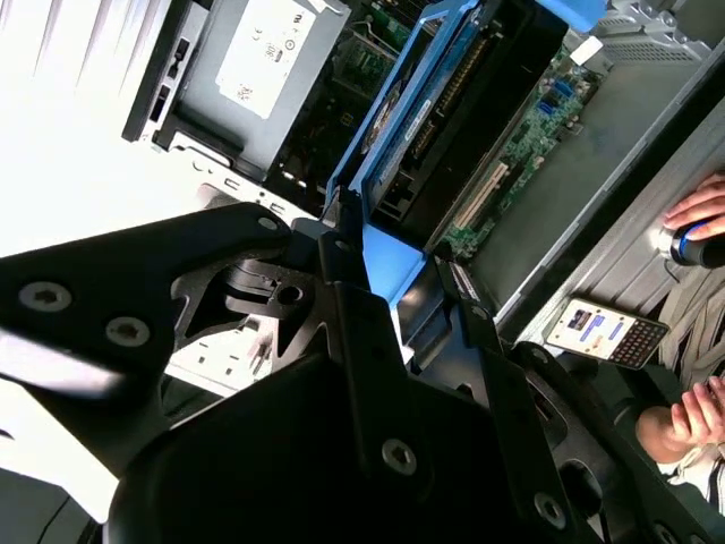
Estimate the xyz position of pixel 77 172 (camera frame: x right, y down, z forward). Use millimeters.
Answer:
(-316, -108, 496)

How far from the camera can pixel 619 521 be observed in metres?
0.087

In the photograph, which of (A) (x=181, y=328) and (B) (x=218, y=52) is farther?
(B) (x=218, y=52)

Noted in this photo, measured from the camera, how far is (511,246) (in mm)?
451

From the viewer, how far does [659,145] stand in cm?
33.4

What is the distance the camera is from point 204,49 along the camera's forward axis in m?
0.307

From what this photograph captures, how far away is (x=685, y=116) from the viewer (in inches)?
12.82

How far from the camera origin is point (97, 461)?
2.32 inches

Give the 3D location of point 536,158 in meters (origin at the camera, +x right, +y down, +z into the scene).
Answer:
(0.192, -0.122, 0.488)

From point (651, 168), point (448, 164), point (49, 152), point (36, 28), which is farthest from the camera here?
point (49, 152)

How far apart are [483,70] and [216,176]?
0.804 feet

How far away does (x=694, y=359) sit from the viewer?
0.778m

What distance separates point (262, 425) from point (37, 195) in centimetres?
57.3

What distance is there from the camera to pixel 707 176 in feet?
1.717

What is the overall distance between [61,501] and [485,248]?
1.209 meters

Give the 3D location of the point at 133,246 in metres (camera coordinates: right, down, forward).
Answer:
(-0.042, -0.004, 0.082)

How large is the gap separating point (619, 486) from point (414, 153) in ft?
0.340

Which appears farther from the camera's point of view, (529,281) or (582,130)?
(582,130)

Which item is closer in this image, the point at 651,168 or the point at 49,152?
the point at 651,168

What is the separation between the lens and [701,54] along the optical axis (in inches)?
13.09

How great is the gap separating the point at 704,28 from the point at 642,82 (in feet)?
0.255

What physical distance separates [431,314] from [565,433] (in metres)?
0.046

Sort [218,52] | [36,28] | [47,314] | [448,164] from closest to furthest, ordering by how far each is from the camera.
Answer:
[47,314] < [448,164] < [218,52] < [36,28]
